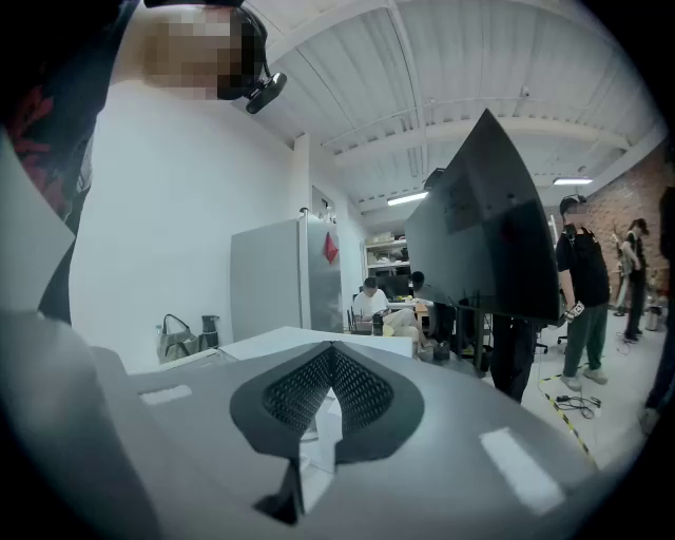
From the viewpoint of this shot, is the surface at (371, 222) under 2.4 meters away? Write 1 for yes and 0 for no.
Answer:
0
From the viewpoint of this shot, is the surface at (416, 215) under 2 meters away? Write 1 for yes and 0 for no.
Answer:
1
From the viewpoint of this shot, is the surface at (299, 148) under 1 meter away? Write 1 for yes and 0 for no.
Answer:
0
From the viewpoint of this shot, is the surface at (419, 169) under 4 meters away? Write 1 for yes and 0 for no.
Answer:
1
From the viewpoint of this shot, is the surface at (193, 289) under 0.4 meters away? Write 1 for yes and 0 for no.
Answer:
0
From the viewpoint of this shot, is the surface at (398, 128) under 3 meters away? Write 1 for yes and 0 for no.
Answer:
1
